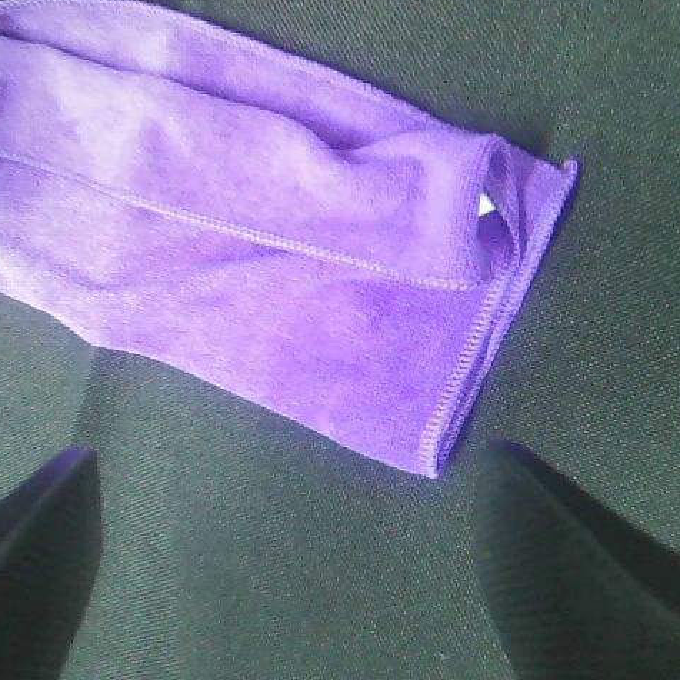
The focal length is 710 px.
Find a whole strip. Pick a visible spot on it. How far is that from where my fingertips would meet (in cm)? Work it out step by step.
Where the fingertips would meet: pixel (284, 498), depth ≈ 12.0 cm
Whole strip: pixel (253, 266), depth ≈ 27.5 cm
Forward = object depth − fingertip depth = 27.5 − 12.0 = 15.5 cm
Right of the fingertips ≈ -1.2 cm
Down from the fingertips ≈ -4.9 cm
Straight-line distance = √(forward² + right² + down²) = √(15.5² + (-1.2)² + (-4.9)²) = 16.3 cm
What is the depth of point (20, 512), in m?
0.093
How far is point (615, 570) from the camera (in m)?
0.079
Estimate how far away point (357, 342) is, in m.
0.265
